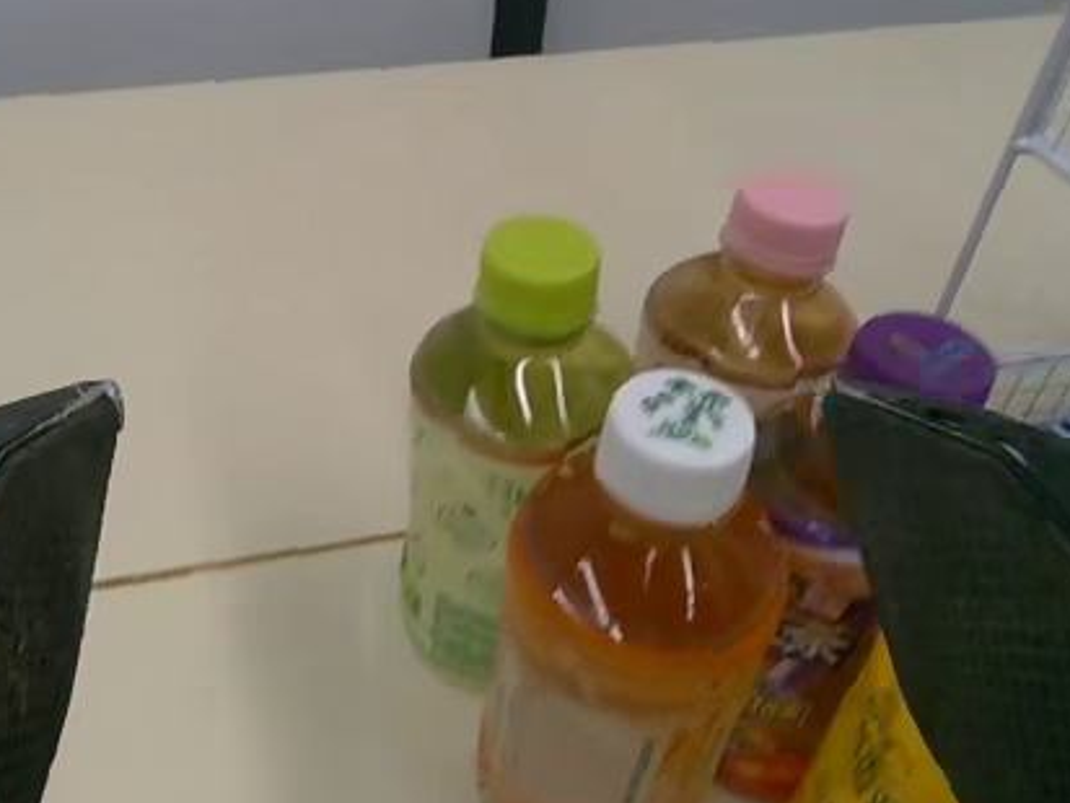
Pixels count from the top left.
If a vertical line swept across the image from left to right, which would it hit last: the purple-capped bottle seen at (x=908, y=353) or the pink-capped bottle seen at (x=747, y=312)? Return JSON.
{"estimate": "the purple-capped bottle"}
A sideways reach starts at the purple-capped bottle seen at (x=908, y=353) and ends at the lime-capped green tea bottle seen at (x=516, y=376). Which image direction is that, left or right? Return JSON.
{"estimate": "left"}
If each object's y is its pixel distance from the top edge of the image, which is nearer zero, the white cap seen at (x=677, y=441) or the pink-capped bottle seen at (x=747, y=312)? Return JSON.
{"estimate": "the pink-capped bottle"}
